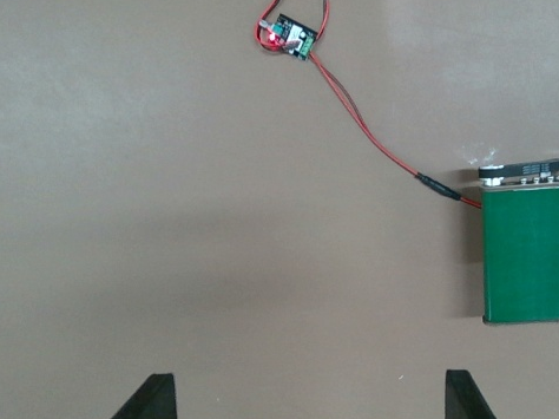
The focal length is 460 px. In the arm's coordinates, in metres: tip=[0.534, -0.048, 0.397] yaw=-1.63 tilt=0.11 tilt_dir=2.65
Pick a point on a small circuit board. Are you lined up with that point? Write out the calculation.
Small circuit board: pixel (295, 35)
Where the gripper would land: (349, 196)
Offset right in the picture ≈ -0.058 m
Offset up in the picture ≈ 0.188 m
Picture right, in the arm's axes = (cos(yaw), sin(yaw)) = (cos(-1.63), sin(-1.63)) = (-0.059, -0.998)
Picture up, in the arm's axes = (-sin(yaw), cos(yaw)) = (0.998, -0.059)
Move = offset right × picture right + offset up × picture up = -0.058 × (-0.059, -0.998) + 0.188 × (0.998, -0.059) = (0.191, 0.047) m
Goal = tip + move = (0.534, -0.048) + (0.191, 0.047) = (0.725, -0.001) m
Distance to move = √(0.191² + 0.047²) = 0.197 m
Lined up (within 0.02 m)? 0.197 ≥ 0.02, so no
